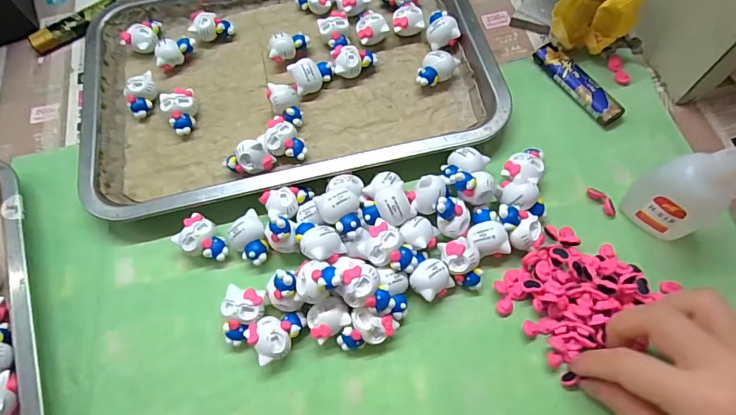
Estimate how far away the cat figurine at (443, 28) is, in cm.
34.8
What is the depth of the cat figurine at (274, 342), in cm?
26.1
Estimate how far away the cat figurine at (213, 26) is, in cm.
35.9
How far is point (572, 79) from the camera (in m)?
0.324
